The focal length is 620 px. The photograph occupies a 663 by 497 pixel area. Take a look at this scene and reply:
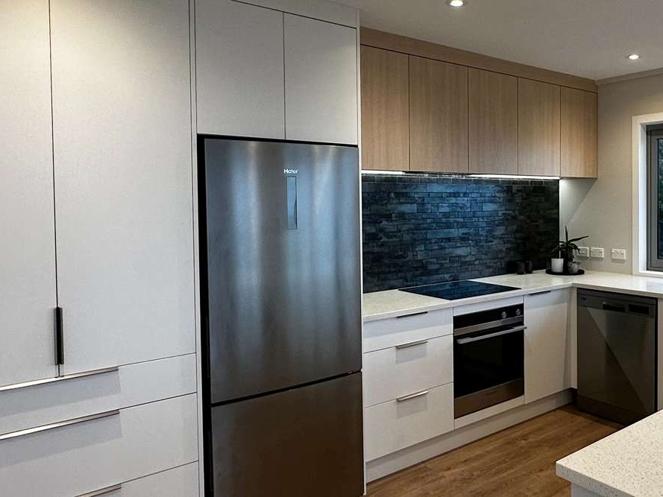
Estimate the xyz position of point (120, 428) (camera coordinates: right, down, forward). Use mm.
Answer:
(-689, 614, 2339)

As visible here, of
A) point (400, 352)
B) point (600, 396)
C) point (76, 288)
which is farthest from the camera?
point (600, 396)

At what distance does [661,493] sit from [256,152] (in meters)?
1.89

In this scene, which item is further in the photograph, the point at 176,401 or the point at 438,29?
the point at 438,29

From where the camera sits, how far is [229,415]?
2.49 m

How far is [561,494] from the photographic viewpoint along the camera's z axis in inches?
106

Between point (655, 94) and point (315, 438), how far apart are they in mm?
3020

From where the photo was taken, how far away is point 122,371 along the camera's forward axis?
7.63 ft

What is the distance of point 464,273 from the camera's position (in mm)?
3994

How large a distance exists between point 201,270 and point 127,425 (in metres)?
0.58

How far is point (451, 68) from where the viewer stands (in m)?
3.45

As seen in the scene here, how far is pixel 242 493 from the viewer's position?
253cm

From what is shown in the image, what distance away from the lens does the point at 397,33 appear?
126 inches

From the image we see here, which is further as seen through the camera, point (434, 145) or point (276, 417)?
point (434, 145)

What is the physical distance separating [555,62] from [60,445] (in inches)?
125

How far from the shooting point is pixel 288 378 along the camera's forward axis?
8.55ft

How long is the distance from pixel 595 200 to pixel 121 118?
126 inches

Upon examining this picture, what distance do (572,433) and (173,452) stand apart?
2.19 metres

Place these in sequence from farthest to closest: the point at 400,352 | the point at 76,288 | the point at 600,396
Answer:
the point at 600,396 → the point at 400,352 → the point at 76,288

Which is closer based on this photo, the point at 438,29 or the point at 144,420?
the point at 144,420

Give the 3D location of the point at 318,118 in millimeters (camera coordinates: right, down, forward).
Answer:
(-36, -543, 2672)

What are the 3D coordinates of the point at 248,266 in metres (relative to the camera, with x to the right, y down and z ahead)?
(-0.29, 0.07, 2.48)

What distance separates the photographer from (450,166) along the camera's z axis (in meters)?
3.46
